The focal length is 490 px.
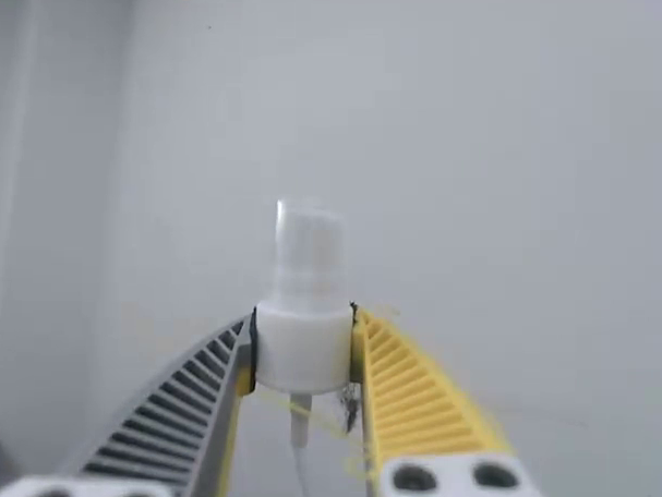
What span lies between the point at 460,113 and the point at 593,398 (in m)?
0.365

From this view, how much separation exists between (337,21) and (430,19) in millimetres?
158

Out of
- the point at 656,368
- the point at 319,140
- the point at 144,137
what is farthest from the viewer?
the point at 144,137

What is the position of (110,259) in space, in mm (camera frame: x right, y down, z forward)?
(-475, 25, 1062)

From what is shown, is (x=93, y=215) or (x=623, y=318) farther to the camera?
(x=93, y=215)

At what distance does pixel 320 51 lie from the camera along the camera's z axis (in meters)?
0.782

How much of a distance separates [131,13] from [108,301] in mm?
635

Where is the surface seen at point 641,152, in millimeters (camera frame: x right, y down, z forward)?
(323, -100, 523)

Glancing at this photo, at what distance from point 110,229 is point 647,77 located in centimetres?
98.7

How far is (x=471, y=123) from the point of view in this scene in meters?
0.633

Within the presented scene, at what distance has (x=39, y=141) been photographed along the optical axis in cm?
110.6

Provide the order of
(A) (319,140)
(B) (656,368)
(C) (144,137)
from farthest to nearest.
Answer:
(C) (144,137), (A) (319,140), (B) (656,368)

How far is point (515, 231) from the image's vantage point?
591 millimetres

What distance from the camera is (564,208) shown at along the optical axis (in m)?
0.563

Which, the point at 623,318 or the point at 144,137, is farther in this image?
the point at 144,137

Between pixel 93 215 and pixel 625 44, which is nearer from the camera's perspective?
pixel 625 44

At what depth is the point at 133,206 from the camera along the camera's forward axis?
102.7cm

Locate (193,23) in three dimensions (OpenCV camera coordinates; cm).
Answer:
(-26.7, -43.8, 95.7)

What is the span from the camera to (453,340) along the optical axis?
616mm

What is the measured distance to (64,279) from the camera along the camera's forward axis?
111.7 cm

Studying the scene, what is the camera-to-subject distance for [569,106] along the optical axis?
1.868ft

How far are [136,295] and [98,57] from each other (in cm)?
54.5

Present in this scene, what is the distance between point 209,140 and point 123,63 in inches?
14.73
